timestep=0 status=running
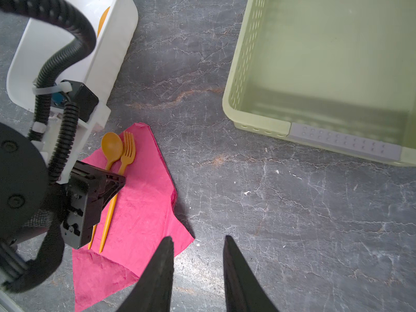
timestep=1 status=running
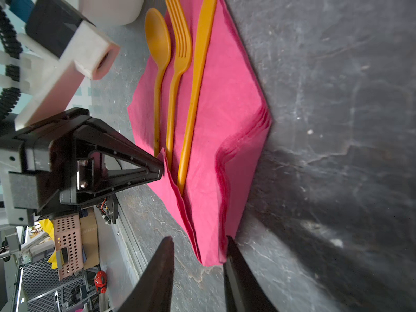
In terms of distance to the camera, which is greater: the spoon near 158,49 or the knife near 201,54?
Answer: The spoon lies farther out.
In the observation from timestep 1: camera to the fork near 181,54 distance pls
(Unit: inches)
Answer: 6 inches.
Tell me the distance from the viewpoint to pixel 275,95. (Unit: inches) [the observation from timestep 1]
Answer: That's 4 inches.
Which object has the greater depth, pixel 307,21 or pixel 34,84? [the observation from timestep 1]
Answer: I'd go with pixel 34,84.
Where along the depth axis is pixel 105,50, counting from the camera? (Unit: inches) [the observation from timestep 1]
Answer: Roughly 5 inches.
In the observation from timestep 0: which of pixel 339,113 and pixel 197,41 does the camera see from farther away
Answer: That's pixel 197,41.
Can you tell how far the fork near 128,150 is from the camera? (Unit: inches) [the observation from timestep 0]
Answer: The depth is 11 inches.
